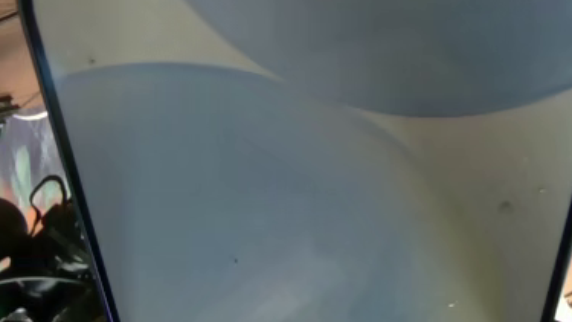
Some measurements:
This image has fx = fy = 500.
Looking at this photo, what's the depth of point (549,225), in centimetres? Point (549,225) sits about 6.7 cm away.
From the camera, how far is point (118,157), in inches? Around 2.8 in.
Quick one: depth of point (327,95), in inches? Roughly 2.5 in.
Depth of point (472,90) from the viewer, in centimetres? That's 6.0 cm.
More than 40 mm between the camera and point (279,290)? Yes
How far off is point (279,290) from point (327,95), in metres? My estimate is 0.034 m.
